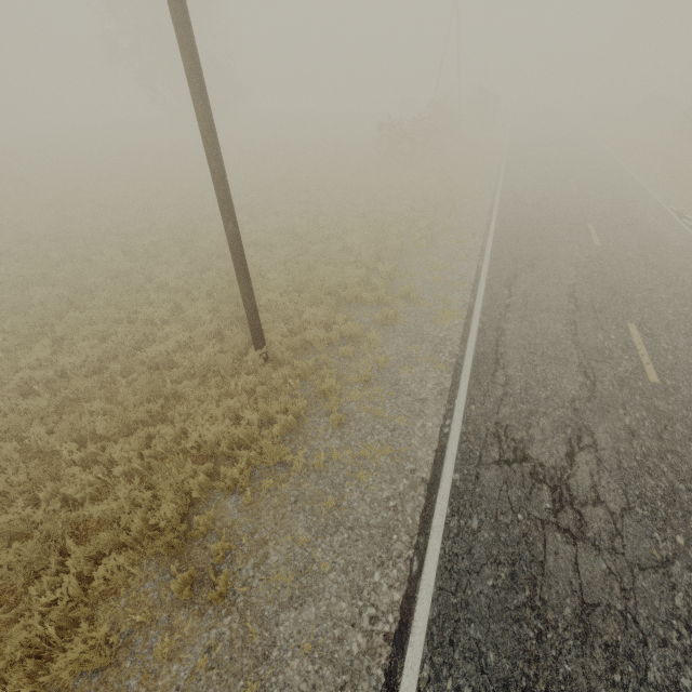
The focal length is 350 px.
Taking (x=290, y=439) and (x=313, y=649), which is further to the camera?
(x=290, y=439)

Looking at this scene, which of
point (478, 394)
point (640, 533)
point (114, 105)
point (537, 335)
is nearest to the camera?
point (640, 533)

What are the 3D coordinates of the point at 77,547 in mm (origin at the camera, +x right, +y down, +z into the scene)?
(-3798, 2850, 4891)

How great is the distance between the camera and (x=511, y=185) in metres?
19.0

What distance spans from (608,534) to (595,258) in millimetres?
9898

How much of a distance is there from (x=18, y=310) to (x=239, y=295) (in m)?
6.15

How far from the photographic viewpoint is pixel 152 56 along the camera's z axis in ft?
92.9

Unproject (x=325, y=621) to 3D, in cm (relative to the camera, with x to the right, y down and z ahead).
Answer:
(-25, 350, 439)

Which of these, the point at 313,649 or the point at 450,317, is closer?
the point at 313,649

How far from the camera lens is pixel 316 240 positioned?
45.0 feet

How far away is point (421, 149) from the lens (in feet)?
84.5

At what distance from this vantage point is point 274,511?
5.49 meters

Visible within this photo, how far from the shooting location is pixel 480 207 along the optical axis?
664 inches

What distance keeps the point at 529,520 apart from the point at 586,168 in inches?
965

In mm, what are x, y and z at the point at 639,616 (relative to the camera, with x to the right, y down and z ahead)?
(3516, 3244, 4145)

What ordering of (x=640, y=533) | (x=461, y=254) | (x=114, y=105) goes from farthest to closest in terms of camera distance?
(x=114, y=105) > (x=461, y=254) > (x=640, y=533)

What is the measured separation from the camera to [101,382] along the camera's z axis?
8.04 meters

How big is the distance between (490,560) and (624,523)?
2.09 m

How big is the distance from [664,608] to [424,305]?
749 cm

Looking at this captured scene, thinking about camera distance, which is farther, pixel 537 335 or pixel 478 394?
pixel 537 335

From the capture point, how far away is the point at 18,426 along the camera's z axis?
677 centimetres

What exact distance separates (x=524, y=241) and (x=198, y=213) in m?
14.6

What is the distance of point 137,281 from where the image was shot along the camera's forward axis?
11367mm
